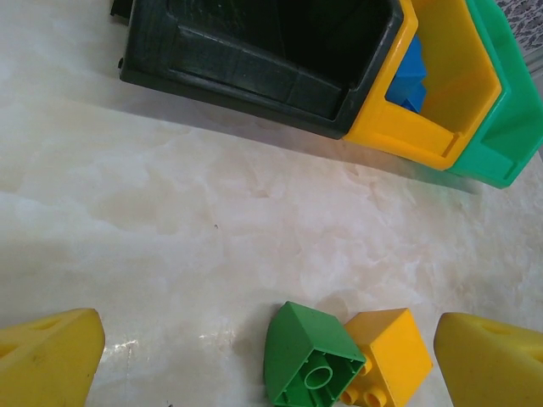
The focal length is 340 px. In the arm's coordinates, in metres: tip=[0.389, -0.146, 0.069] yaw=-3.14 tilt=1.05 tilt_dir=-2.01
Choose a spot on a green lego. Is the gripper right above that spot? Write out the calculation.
Green lego: pixel (314, 359)
Going straight down, the gripper lands at: (187, 338)
Error right in the image ≈ 0.048 m
Error up in the image ≈ -0.007 m
Image right, in the arm's axes = (cos(yaw), sin(yaw)) = (cos(-3.14), sin(-3.14)) = (-1.000, -0.002)
Image up, in the arm's axes = (-sin(yaw), cos(yaw)) = (0.002, -1.000)
Move = error right × image right + error up × image up = 0.048 × (-1.000, -0.002) + (-0.007) × (0.002, -1.000) = (-0.048, 0.007) m
Goal = tip + move = (0.389, -0.146) + (-0.048, 0.007) = (0.341, -0.139) m
Distance to move = √((-0.048)² + 0.007²) = 0.049 m
Lined up (within 0.02 m)? 0.049 ≥ 0.02, so no
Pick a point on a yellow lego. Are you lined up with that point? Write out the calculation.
Yellow lego: pixel (387, 337)
Going straight down, the gripper lands at: (187, 338)
Error right in the image ≈ 0.085 m
Error up in the image ≈ 0.003 m
Image right, in the arm's axes = (cos(yaw), sin(yaw)) = (cos(-3.14), sin(-3.14)) = (-1.000, -0.002)
Image up, in the arm's axes = (-sin(yaw), cos(yaw)) = (0.002, -1.000)
Move = error right × image right + error up × image up = 0.085 × (-1.000, -0.002) + 0.003 × (0.002, -1.000) = (-0.085, -0.003) m
Goal = tip + move = (0.389, -0.146) + (-0.085, -0.003) = (0.304, -0.149) m
Distance to move = √((-0.085)² + (-0.003)²) = 0.085 m
Lined up (within 0.02 m)? 0.085 ≥ 0.02, so no
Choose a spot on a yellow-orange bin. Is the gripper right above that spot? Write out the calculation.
Yellow-orange bin: pixel (462, 86)
Going straight down, the gripper lands at: (187, 338)
Error right in the image ≈ 0.166 m
Error up in the image ≈ 0.180 m
Image right, in the arm's axes = (cos(yaw), sin(yaw)) = (cos(-3.14), sin(-3.14)) = (-1.000, -0.002)
Image up, in the arm's axes = (-sin(yaw), cos(yaw)) = (0.002, -1.000)
Move = error right × image right + error up × image up = 0.166 × (-1.000, -0.002) + 0.180 × (0.002, -1.000) = (-0.166, -0.180) m
Goal = tip + move = (0.389, -0.146) + (-0.166, -0.180) = (0.223, -0.326) m
Distance to move = √((-0.166)² + (-0.180)²) = 0.245 m
Lined up (within 0.02 m)? 0.245 ≥ 0.02, so no
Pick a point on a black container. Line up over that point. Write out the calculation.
Black container: pixel (314, 86)
Going straight down, the gripper lands at: (187, 338)
Error right in the image ≈ 0.031 m
Error up in the image ≈ 0.115 m
Image right, in the arm's axes = (cos(yaw), sin(yaw)) = (cos(-3.14), sin(-3.14)) = (-1.000, -0.002)
Image up, in the arm's axes = (-sin(yaw), cos(yaw)) = (0.002, -1.000)
Move = error right × image right + error up × image up = 0.031 × (-1.000, -0.002) + 0.115 × (0.002, -1.000) = (-0.031, -0.115) m
Goal = tip + move = (0.389, -0.146) + (-0.031, -0.115) = (0.358, -0.261) m
Distance to move = √((-0.031)² + (-0.115)²) = 0.119 m
Lined up to begin with (within 0.02 m)? 0.119 ≥ 0.02, so no
